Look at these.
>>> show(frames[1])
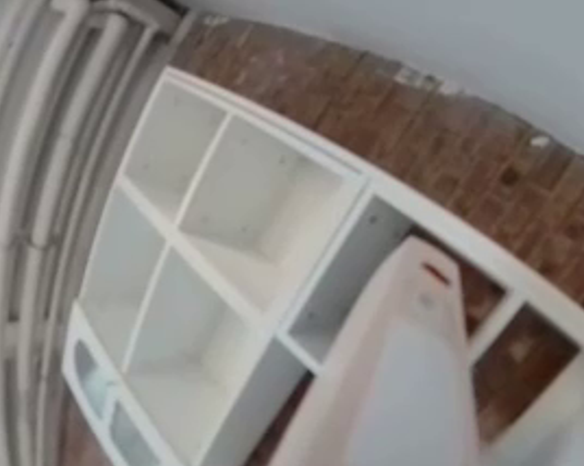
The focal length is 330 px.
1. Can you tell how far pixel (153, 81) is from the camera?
55.3 inches
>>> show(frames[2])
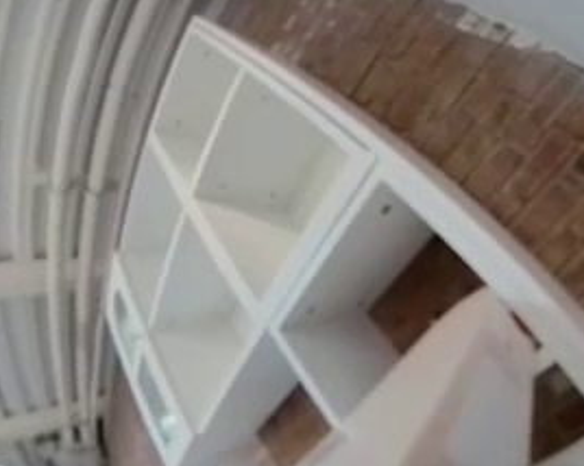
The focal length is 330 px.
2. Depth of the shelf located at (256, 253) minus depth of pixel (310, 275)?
6.4 inches
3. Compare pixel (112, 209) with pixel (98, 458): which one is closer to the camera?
pixel (112, 209)
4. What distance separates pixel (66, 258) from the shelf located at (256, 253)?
61.0 inches
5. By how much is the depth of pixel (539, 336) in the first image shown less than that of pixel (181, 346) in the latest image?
11.7 inches
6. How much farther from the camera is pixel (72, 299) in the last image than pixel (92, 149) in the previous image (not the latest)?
19.8 inches
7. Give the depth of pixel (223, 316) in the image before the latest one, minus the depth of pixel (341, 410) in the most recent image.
21.4 inches
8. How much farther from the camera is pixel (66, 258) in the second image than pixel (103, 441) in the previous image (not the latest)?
32.4 inches
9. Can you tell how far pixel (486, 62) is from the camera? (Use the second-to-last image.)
20.7 inches
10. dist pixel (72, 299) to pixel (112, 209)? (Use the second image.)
28.0 inches
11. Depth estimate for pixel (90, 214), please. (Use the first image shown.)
57.5 inches
